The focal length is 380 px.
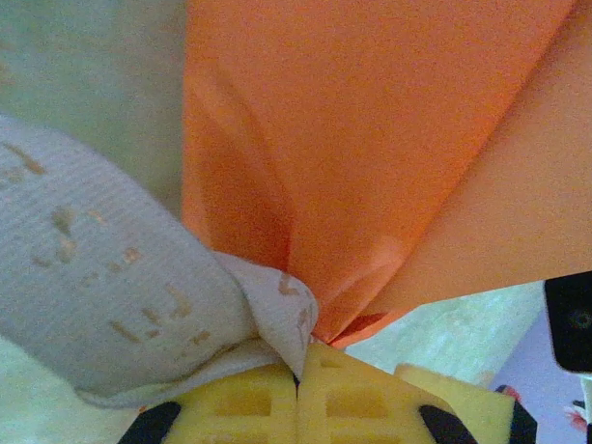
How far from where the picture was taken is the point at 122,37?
8.2cm

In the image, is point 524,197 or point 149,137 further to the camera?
point 149,137

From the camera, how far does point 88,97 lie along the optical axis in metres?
0.083

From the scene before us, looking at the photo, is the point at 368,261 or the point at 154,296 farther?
the point at 368,261

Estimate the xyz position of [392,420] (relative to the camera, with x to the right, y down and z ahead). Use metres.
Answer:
(0.015, 0.032, 0.060)

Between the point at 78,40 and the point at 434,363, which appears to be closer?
the point at 78,40

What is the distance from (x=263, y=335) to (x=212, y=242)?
0.086ft

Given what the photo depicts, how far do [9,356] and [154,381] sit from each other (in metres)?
0.065

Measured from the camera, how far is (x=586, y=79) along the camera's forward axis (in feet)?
0.208

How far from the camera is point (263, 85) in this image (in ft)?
0.212

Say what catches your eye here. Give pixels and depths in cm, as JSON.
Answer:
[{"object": "ribbon", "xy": [111, 291], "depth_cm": 5.1}]

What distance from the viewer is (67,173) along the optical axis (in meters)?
0.047

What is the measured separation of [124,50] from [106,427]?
0.402 ft

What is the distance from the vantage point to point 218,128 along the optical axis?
2.77 inches

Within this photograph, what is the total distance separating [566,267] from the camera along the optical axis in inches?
2.86

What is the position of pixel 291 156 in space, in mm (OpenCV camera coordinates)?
(-1, -12, 69)

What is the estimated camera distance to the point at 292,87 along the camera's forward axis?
0.064 meters
